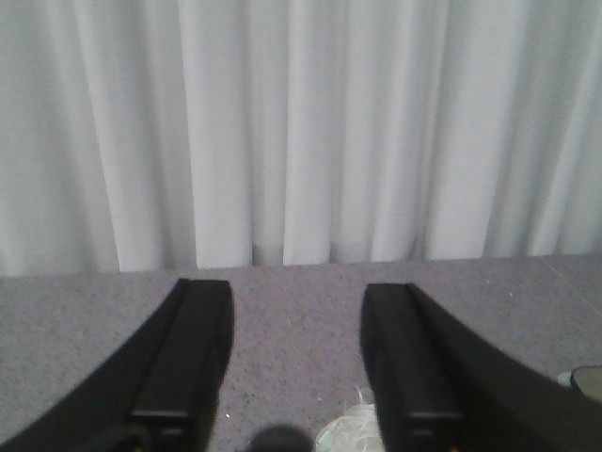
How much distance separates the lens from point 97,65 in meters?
0.571

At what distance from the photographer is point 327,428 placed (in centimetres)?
43.0

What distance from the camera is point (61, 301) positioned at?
0.634 metres

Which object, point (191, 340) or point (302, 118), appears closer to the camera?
point (191, 340)

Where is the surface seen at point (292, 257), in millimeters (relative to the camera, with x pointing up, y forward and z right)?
(-81, 713, -15)

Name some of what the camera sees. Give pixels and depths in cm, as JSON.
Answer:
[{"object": "grey table", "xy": [292, 302], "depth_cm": 63.1}]

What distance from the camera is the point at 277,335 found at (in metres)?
0.573

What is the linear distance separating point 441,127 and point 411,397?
25.42 inches

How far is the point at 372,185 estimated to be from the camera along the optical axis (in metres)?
0.689

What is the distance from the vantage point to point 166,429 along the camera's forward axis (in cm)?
7.1

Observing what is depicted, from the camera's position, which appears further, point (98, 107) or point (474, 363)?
point (98, 107)

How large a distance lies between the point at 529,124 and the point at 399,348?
69.0 centimetres

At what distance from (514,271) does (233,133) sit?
467mm

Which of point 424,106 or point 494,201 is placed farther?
point 494,201

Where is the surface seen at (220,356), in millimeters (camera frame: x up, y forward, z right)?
(-31, 95, -17)

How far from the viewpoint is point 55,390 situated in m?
0.499

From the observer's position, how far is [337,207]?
0.716 metres

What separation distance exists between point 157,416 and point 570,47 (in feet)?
2.380
